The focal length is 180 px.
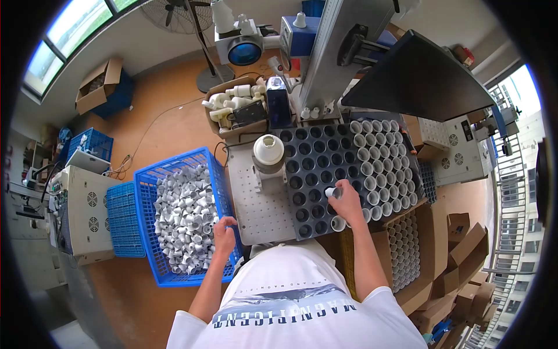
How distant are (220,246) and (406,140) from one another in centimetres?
91.2

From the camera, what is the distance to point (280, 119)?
838 mm

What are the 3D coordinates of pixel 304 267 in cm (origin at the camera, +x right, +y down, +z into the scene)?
(5.2, 17.2, 33.0)

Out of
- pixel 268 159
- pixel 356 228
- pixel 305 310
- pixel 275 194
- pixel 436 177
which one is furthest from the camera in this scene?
pixel 436 177

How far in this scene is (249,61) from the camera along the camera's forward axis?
0.381 meters

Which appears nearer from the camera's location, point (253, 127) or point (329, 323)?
point (329, 323)

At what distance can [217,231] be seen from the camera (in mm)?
439

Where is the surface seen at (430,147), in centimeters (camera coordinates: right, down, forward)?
(153.0, -34.8, 128.6)

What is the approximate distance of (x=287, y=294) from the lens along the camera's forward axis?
259 mm

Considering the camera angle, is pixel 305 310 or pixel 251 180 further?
pixel 251 180

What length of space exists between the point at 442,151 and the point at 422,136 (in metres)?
0.448

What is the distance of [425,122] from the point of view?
3.873ft

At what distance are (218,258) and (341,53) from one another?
601 millimetres

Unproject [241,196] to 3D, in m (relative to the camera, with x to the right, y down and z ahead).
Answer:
(-0.130, 0.049, 0.616)

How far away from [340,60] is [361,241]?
46.3cm

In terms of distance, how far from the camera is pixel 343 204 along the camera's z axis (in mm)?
466

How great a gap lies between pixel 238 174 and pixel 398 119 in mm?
813

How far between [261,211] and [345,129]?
0.433 meters

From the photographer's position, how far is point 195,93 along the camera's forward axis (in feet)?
5.061

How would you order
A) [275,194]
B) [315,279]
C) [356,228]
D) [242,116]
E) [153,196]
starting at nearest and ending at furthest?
[315,279] < [356,228] < [242,116] < [275,194] < [153,196]

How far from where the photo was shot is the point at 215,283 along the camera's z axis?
38.4 centimetres

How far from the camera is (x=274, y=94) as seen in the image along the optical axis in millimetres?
775

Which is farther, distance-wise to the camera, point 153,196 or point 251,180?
point 153,196
